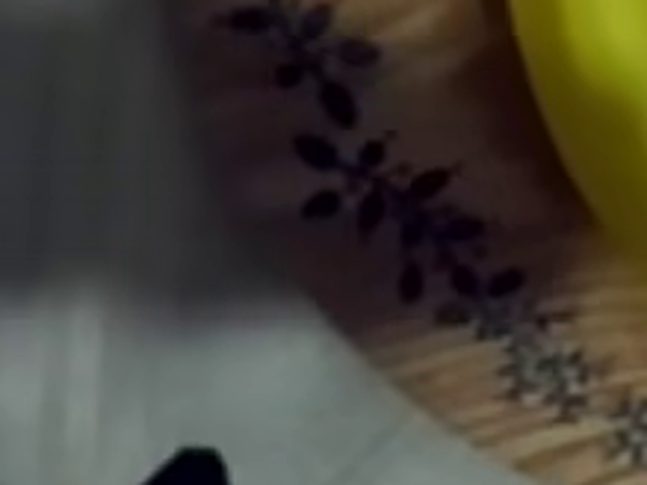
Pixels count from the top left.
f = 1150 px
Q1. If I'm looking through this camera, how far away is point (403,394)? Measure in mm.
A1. 237 millimetres

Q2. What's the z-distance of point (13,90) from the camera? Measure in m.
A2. 0.236 metres

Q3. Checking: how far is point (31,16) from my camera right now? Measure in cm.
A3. 23.0 centimetres

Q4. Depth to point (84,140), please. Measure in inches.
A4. 9.4 inches

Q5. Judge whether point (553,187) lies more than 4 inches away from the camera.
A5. yes

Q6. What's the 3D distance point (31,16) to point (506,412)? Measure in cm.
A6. 12.9 centimetres

